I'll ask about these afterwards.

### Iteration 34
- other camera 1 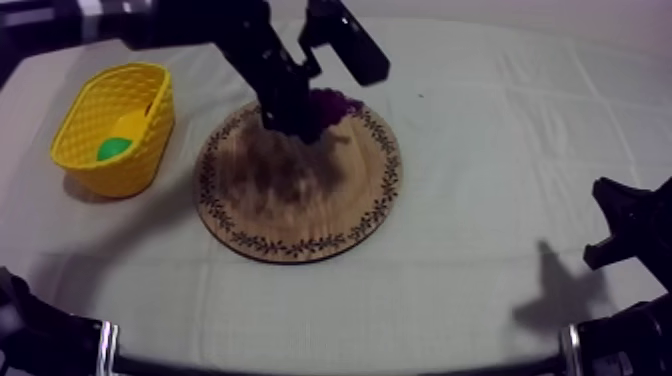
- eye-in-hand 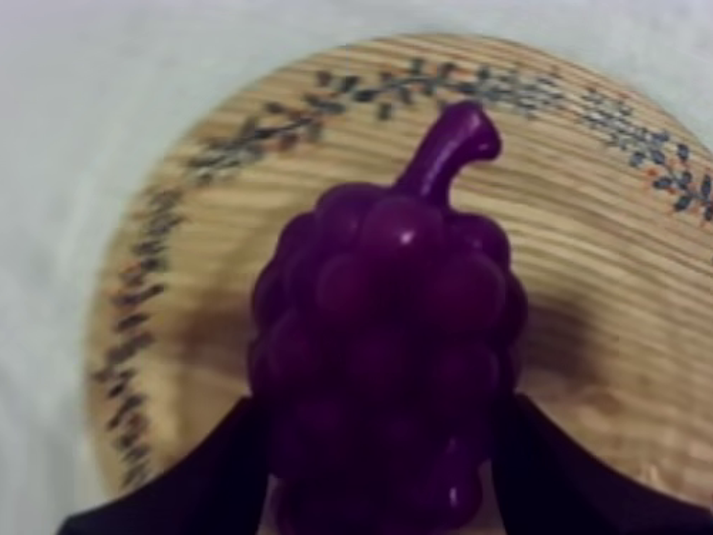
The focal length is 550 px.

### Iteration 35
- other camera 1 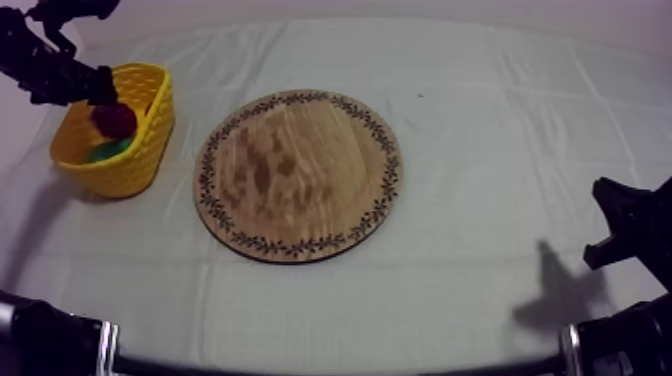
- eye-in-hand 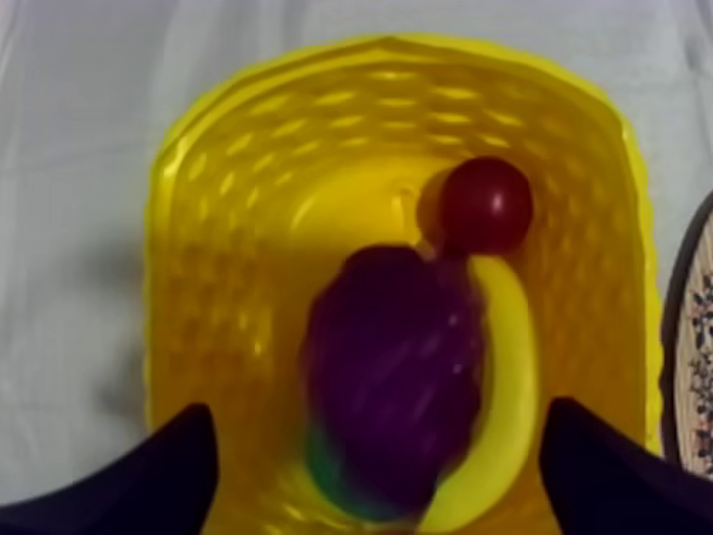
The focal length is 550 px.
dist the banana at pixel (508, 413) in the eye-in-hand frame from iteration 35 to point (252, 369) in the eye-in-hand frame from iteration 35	129 mm
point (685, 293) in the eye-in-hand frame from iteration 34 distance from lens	201 mm
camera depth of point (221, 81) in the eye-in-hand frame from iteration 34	244 mm
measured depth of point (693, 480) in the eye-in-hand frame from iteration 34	201 mm
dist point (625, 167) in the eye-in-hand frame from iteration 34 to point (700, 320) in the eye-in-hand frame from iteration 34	73 mm
